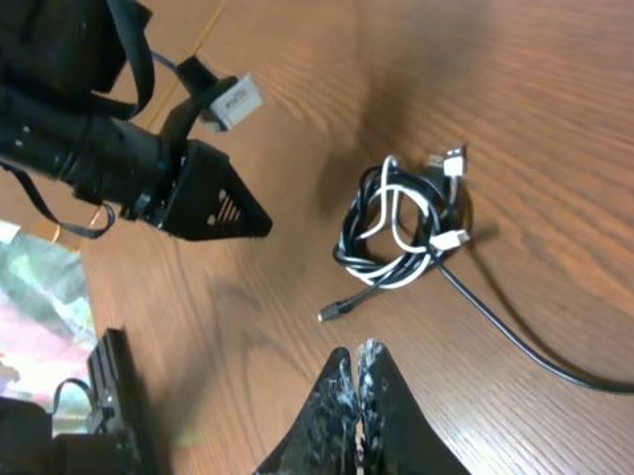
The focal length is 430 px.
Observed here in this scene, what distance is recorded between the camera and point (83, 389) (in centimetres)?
59.1

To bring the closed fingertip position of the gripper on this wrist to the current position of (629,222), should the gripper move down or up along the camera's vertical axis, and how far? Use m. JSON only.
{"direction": "up", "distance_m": 0.043}

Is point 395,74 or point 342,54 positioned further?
point 342,54

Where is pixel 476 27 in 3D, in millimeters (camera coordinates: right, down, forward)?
(138, -183, 359)

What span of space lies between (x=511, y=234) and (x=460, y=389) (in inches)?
4.21

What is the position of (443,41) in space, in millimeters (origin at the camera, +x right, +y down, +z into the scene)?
(116, -179, 381)

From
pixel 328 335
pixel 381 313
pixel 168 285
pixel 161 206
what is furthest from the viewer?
pixel 168 285

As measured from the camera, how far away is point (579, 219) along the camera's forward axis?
0.818 feet

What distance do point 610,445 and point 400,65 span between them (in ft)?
1.14

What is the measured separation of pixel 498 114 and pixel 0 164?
32.9 cm

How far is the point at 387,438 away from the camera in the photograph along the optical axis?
0.06 m

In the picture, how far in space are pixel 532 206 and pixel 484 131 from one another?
78 millimetres

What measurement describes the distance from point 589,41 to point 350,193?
8.56 inches

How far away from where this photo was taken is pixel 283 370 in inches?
14.98

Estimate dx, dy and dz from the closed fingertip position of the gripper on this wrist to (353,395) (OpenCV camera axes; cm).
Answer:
(0.0, -0.7, -2.1)

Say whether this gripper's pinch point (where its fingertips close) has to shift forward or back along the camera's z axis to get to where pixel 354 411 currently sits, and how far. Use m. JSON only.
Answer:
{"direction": "back", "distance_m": 0.025}

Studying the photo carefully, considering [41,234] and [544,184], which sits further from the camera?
[41,234]

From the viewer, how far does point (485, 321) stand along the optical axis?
10.60 inches

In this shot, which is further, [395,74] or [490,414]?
[395,74]

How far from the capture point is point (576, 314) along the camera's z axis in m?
0.23

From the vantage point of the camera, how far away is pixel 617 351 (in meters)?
0.21

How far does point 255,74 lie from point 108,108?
1.233ft

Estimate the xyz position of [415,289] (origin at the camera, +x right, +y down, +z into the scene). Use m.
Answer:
(0.074, 0.039, 0.314)

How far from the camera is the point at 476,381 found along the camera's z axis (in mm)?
261

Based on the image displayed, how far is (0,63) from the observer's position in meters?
0.24

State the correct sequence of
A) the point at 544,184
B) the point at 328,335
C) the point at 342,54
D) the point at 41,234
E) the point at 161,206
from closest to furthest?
the point at 544,184 < the point at 161,206 < the point at 328,335 < the point at 342,54 < the point at 41,234

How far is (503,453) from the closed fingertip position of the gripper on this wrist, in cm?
19.5
